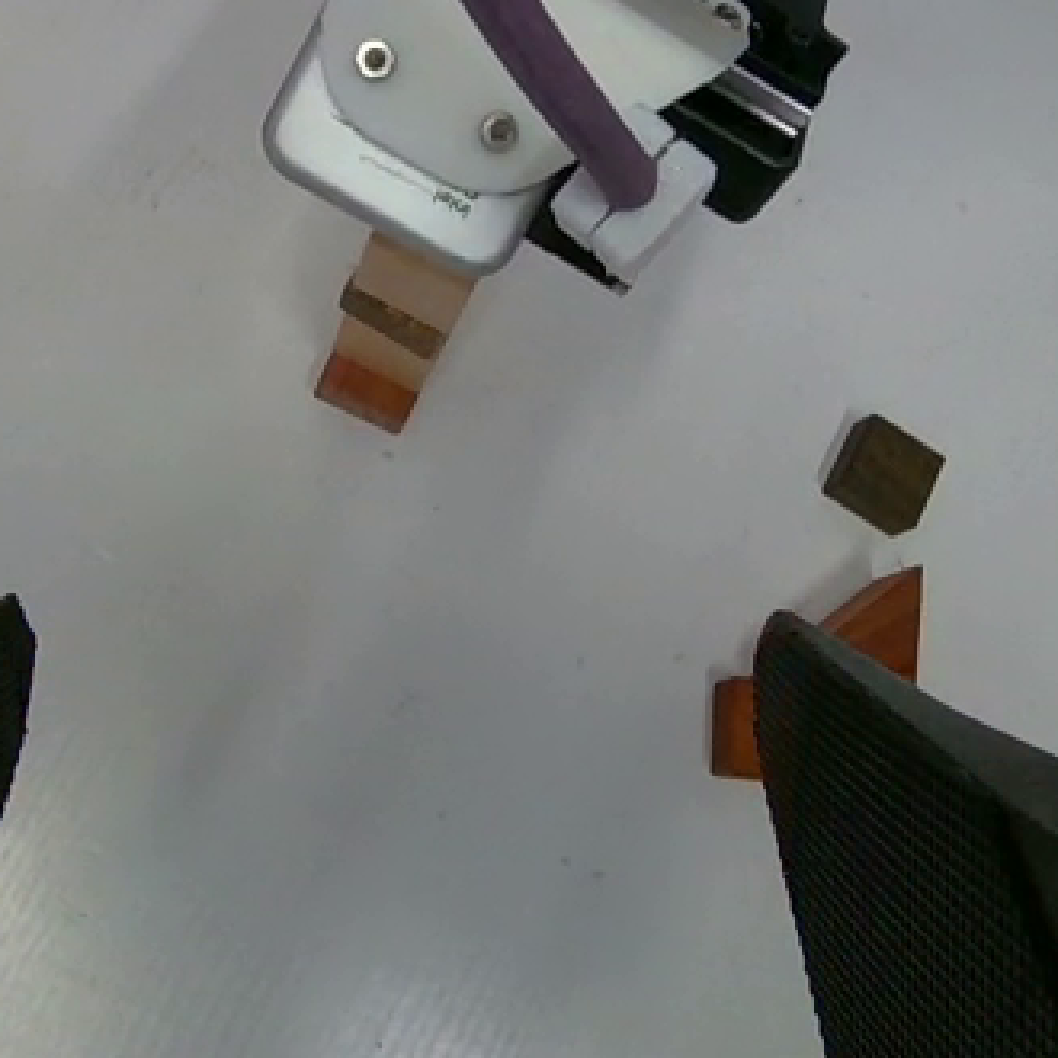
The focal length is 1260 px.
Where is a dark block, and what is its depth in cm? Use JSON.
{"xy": [886, 476], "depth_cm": 41.6}
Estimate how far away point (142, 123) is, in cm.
40.9
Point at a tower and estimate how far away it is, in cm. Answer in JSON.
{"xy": [386, 347], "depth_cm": 36.6}
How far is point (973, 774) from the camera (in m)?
0.094
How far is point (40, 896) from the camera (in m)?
0.340
